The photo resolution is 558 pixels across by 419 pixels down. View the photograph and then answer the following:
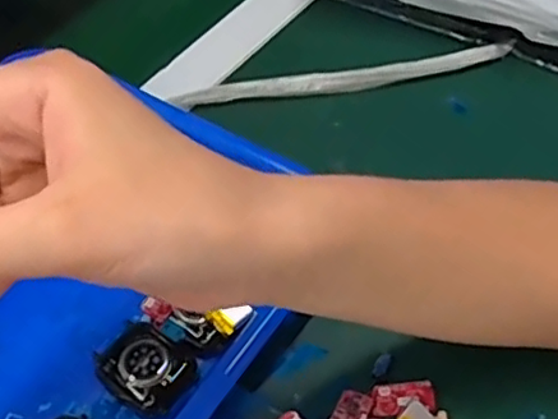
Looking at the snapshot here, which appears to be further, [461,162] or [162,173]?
[461,162]

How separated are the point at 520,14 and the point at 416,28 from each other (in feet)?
0.242

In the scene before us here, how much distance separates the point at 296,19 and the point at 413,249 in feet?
1.054

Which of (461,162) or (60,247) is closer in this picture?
(60,247)

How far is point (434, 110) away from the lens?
1.559 feet

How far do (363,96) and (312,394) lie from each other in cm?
19.9

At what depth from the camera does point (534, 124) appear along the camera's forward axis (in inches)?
18.63

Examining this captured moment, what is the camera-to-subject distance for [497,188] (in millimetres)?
300

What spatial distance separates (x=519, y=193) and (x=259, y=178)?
0.127 meters

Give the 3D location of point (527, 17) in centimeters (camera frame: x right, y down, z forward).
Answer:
(14.9, -11.6, 46.9)

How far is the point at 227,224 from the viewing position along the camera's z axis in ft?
0.688

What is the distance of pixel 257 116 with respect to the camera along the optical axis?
0.471 metres

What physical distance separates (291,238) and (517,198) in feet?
0.398

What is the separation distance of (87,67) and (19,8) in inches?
89.78

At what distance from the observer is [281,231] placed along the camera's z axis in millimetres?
221

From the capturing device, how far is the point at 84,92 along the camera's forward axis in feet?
0.689

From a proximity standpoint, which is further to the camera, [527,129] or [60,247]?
[527,129]

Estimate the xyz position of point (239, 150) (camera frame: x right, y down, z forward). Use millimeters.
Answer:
(-22, -32, 406)

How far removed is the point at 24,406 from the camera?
1.107ft

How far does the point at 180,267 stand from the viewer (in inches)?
8.07

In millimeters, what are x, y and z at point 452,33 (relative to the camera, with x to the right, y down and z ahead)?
(114, -116, 511)
